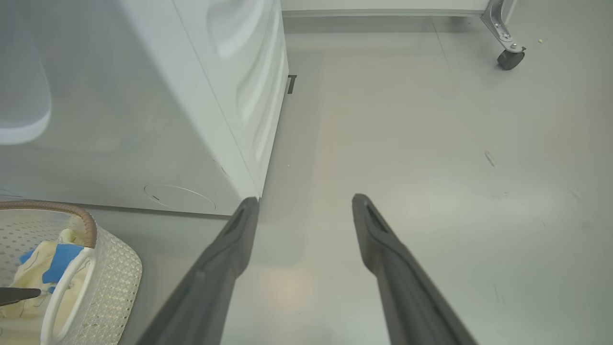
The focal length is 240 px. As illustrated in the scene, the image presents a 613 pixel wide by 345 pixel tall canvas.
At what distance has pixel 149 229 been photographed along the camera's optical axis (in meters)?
0.442

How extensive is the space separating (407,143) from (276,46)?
34.3cm

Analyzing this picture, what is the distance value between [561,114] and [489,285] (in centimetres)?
47.8

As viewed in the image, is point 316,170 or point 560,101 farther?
point 560,101

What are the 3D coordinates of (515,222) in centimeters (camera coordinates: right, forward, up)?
(36.9, 41.0, -8.9)

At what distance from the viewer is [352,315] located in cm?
35.2

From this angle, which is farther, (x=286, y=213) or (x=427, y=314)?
(x=286, y=213)

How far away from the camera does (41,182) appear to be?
1.191 ft

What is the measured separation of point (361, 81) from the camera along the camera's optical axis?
25.08 inches

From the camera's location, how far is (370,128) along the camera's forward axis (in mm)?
546

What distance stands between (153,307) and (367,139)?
50.0 centimetres

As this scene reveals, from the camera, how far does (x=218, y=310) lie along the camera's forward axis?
0.067 meters

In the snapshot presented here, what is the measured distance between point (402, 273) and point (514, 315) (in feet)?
1.379

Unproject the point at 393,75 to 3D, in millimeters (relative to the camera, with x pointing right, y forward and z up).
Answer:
(238, 641, 262)

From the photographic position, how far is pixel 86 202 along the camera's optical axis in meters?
0.419

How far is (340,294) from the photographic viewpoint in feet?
1.207

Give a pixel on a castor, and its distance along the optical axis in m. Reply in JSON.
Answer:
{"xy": [509, 58], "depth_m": 0.601}

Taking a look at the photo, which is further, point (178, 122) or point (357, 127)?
point (357, 127)
